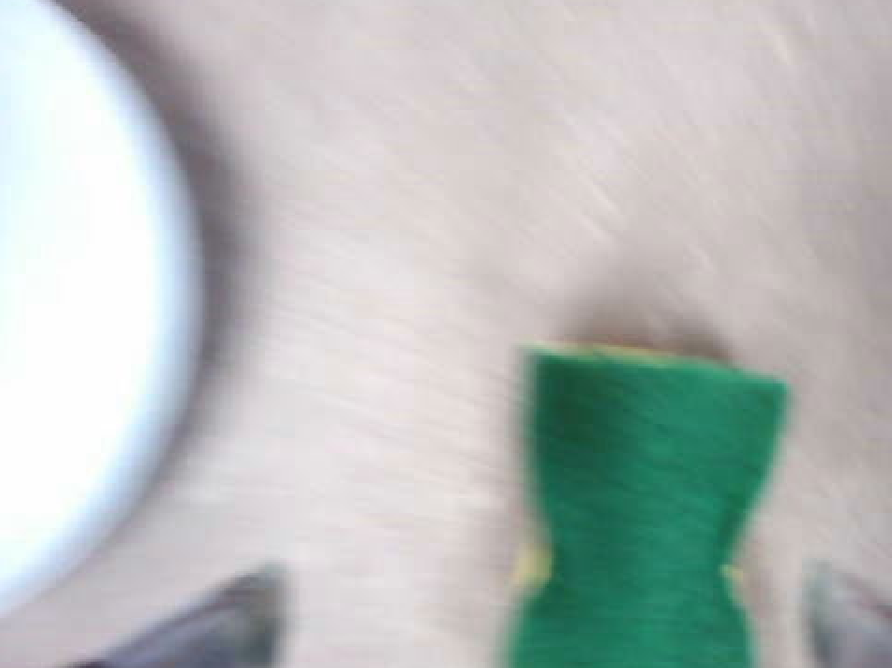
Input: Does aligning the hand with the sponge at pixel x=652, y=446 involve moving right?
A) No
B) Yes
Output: B)
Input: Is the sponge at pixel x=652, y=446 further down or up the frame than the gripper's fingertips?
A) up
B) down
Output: A)
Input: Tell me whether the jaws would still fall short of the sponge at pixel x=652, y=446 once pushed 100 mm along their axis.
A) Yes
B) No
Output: B)
